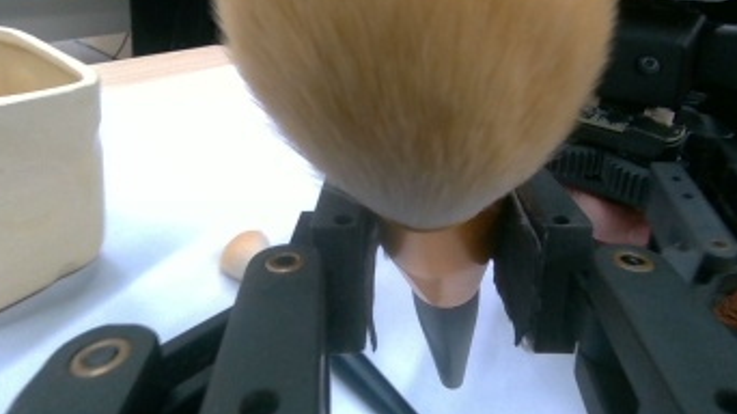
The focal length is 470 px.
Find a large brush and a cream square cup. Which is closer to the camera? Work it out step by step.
Large brush: at (414, 11), depth ≈ 5.0 cm
Cream square cup: at (18, 203), depth ≈ 19.7 cm
Depths: 5.0 < 19.7
Closer: large brush
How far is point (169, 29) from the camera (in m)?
1.25
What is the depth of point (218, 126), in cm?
42.0
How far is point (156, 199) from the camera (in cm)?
31.4
